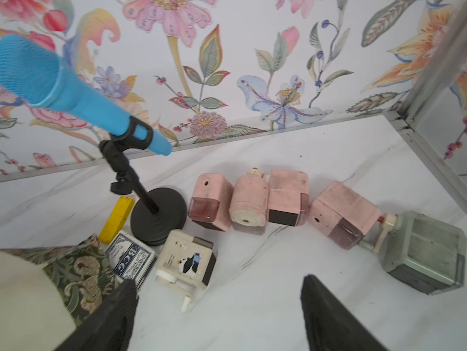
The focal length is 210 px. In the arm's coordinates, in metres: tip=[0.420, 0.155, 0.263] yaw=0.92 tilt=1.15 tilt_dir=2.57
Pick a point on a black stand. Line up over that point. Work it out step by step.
Black stand: pixel (159, 218)
Going straight down, the gripper lands at: (246, 334)
Offset right in the picture ≈ -0.144 m
Offset up in the picture ≈ 0.161 m
Picture right, in the arm's axes = (cos(yaw), sin(yaw)) = (cos(0.92), sin(0.92)) = (0.606, 0.796)
Picture up, in the arm's axes = (-sin(yaw), cos(yaw)) = (-0.796, 0.606)
Move = offset right × picture right + offset up × picture up = -0.144 × (0.606, 0.796) + 0.161 × (-0.796, 0.606) = (-0.215, -0.017) m
Target = tip + move = (0.420, 0.155) + (-0.215, -0.017) = (0.205, 0.138) m
Length of the move = √((-0.215)² + (-0.017)²) = 0.216 m
Lined up before moving (within 0.02 m)? 0.216 ≥ 0.02, so no
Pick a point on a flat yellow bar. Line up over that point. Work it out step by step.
Flat yellow bar: pixel (116, 218)
Going straight down, the gripper lands at: (246, 334)
Offset right in the picture ≈ -0.236 m
Offset up in the picture ≈ 0.172 m
Picture right, in the arm's axes = (cos(yaw), sin(yaw)) = (cos(0.92), sin(0.92)) = (0.606, 0.796)
Picture up, in the arm's axes = (-sin(yaw), cos(yaw)) = (-0.796, 0.606)
Move = offset right × picture right + offset up × picture up = -0.236 × (0.606, 0.796) + 0.172 × (-0.796, 0.606) = (-0.280, -0.084) m
Target = tip + move = (0.420, 0.155) + (-0.280, -0.084) = (0.140, 0.071) m
Length of the move = √((-0.280)² + (-0.084)²) = 0.292 m
Lined up before moving (within 0.02 m)? 0.292 ≥ 0.02, so no
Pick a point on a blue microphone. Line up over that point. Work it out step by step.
Blue microphone: pixel (49, 86)
Going straight down, the gripper lands at: (246, 334)
Offset right in the picture ≈ -0.134 m
Offset up in the picture ≈ 0.139 m
Picture right, in the arm's axes = (cos(yaw), sin(yaw)) = (cos(0.92), sin(0.92)) = (0.606, 0.796)
Picture up, in the arm's axes = (-sin(yaw), cos(yaw)) = (-0.796, 0.606)
Move = offset right × picture right + offset up × picture up = -0.134 × (0.606, 0.796) + 0.139 × (-0.796, 0.606) = (-0.192, -0.022) m
Target = tip + move = (0.420, 0.155) + (-0.192, -0.022) = (0.228, 0.133) m
Length of the move = √((-0.192)² + (-0.022)²) = 0.193 m
Lined up before moving (within 0.02 m)? 0.193 ≥ 0.02, so no
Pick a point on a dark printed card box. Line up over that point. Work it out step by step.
Dark printed card box: pixel (132, 259)
Going straight down, the gripper lands at: (246, 334)
Offset right in the picture ≈ -0.182 m
Offset up in the picture ≈ 0.095 m
Picture right, in the arm's axes = (cos(yaw), sin(yaw)) = (cos(0.92), sin(0.92)) = (0.606, 0.796)
Picture up, in the arm's axes = (-sin(yaw), cos(yaw)) = (-0.796, 0.606)
Move = offset right × picture right + offset up × picture up = -0.182 × (0.606, 0.796) + 0.095 × (-0.796, 0.606) = (-0.186, -0.087) m
Target = tip + move = (0.420, 0.155) + (-0.186, -0.087) = (0.234, 0.068) m
Length of the move = √((-0.186)² + (-0.087)²) = 0.205 m
Lined up before moving (within 0.02 m)? 0.205 ≥ 0.02, so no
